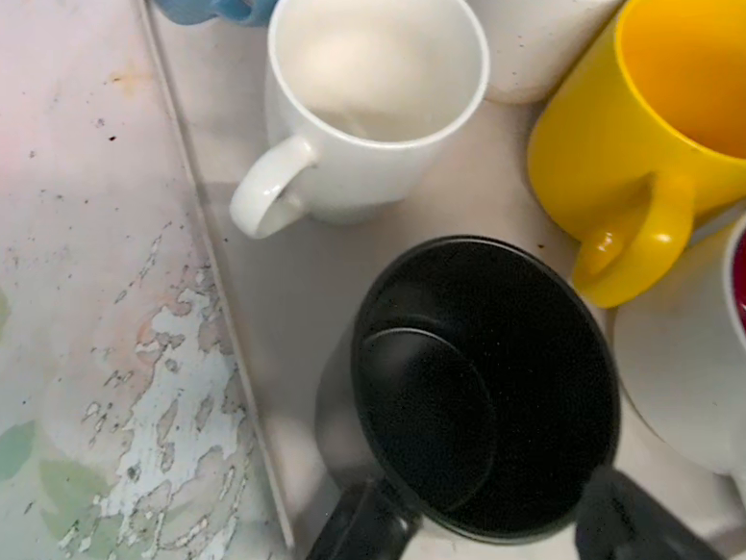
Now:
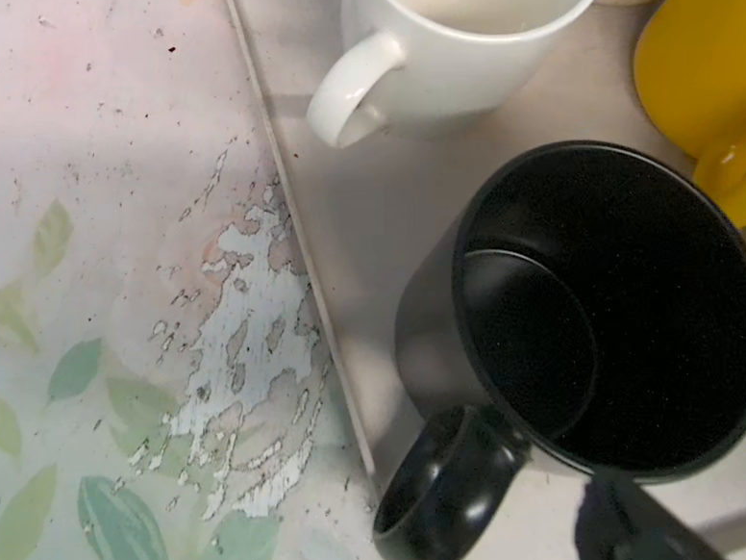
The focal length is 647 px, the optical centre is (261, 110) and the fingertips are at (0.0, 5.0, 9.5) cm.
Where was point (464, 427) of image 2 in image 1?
[364, 499]
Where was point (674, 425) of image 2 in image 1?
[548, 493]
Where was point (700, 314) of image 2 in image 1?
[568, 389]
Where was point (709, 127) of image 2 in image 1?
[588, 215]
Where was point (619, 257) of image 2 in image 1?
[507, 336]
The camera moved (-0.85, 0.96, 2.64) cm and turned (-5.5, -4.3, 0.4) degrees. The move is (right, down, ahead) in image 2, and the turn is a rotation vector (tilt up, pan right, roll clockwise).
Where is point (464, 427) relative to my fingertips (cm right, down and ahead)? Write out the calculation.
Match in image 1: (364, 499)
Lens distortion: small
Without the rotation = (364, 499) rotated by (5.5, 4.3, -0.4) degrees = (410, 423)
Shift in x = 410 - 464 = -54 px
Pixels from centre = 410 - 261 = 149 px
Depth = (focal length × move right - pixels from centre × move ahead) / shift = (647 × (-0.85) - 149 × 2.64) / (-54) = (-549.95 - 393.36) / (-54) = -943.31 / (-54) = 17.5 cm
Right of the camera ≈ 5.5 cm
Down from the camera ≈ 8.0 cm
Offset = (right, down, depth) - fingertips = (5.5, 8.0, 17.5) - (0.0, 5.0, 9.5) = (5.5, 3.0, 8.0) cm
Would the fingertips close on that exact spot? no
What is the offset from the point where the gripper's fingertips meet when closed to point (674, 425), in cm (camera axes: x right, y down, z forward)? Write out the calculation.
Match in image 1: (548, 493)
Lens distortion: small
Without the rotation = (548, 493) rotated by (5.5, 4.3, -0.4) degrees = (594, 423)
Shift in x = 594 - 674 = -80 px
Pixels from centre = 594 - 261 = 333 px
Depth = (focal length × move right - pixels from centre × move ahead) / shift = (647 × (-0.85) - 333 × 2.64) / (-80) = (-549.95 - 879.12) / (-80) = -1429.07 / (-80) = 17.9 cm
Right of the camera ≈ 11.5 cm
Down from the camera ≈ 8.1 cm
Offset = (right, down, depth) - fingertips = (11.5, 8.1, 17.9) - (0.0, 5.0, 9.5) = (11.5, 3.1, 8.4) cm
Would the fingertips close on that exact spot? no
